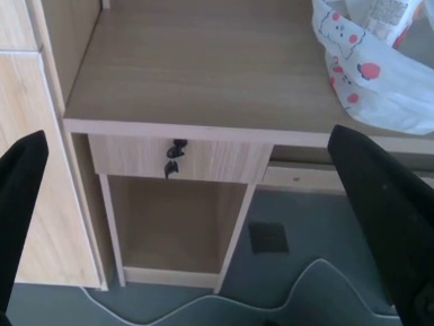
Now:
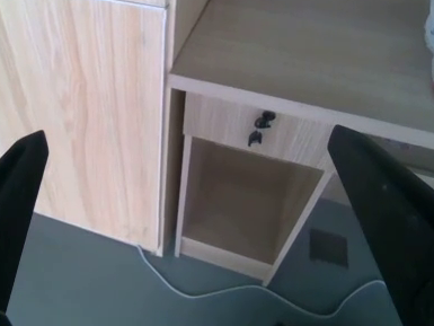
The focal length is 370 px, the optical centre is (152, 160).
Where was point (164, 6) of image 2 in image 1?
[36, 49]
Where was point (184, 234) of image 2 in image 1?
[125, 264]
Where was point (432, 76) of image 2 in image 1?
[328, 72]
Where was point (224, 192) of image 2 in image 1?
[158, 208]
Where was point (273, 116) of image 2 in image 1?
[184, 143]
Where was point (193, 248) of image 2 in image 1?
[138, 275]
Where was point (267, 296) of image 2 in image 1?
[222, 303]
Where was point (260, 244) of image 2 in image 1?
[204, 255]
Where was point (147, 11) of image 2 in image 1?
[18, 57]
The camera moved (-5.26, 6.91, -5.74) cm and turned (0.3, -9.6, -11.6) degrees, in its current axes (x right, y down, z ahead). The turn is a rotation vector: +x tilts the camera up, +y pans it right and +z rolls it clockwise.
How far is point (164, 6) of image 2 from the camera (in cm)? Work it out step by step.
Same point in image 1: (36, 49)
Lens distortion: small
With the camera's turn undone = (36, 49) rotated by (-0.3, 9.6, 11.6) degrees = (124, 40)
Disparity in x = 124 − 164 = -40 px
Pixels from centre = 124 − 152 = -28 px
Depth = (focal length × move right − pixels from centre × move ahead) ÷ disparity = (370 × (-5.26) − (-28) × (-5.74)) ÷ (-40) = (-1946.2 − 160.72) ÷ (-40) = -2106.92 ÷ (-40) = 52.7 cm
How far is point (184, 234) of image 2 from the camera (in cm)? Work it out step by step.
Same point in image 1: (125, 264)
Lens distortion: small
With the camera's turn undone = (125, 264) rotated by (-0.3, 9.6, 11.6) degrees = (166, 264)
Disparity in y = 264 − 234 = 30 px
Pixels from centre = 264 − 160 = 104 px
Depth = (focal length × move down − pixels from centre × move ahead) ÷ disparity = (370 × 6.91 − 104 × (-5.74)) ÷ 30 = (2556.7 − (-596.96)) ÷ 30 = 3153.66 ÷ 30 = 105.1 cm
